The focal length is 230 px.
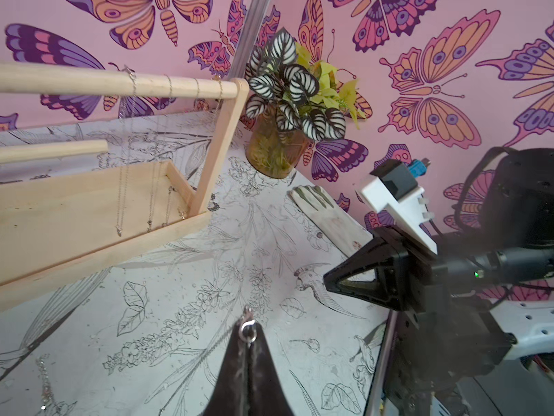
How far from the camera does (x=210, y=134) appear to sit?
0.656 metres

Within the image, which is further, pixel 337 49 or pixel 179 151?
pixel 337 49

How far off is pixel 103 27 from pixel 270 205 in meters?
0.483

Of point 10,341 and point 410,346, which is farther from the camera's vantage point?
point 410,346

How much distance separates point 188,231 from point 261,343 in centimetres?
35.0

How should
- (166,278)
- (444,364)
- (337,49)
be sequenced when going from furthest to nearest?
(337,49)
(444,364)
(166,278)

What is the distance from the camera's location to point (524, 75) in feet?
1.620

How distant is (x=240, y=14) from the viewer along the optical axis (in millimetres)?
655

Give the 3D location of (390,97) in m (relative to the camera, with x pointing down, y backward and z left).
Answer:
(-0.253, -0.604, -0.273)

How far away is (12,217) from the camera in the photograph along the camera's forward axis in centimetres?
27.8

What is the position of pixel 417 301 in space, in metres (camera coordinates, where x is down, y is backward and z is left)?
(0.086, -0.249, -0.136)

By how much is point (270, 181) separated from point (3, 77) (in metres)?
0.535

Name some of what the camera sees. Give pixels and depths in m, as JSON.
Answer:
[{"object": "pale wooden frame stand", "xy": [35, 223], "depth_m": 0.291}]

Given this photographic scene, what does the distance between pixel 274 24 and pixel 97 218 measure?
2.202ft

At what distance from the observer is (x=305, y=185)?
707mm

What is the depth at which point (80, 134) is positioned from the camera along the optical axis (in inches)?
16.88

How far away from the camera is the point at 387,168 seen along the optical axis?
9.72 inches

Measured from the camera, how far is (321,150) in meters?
0.736
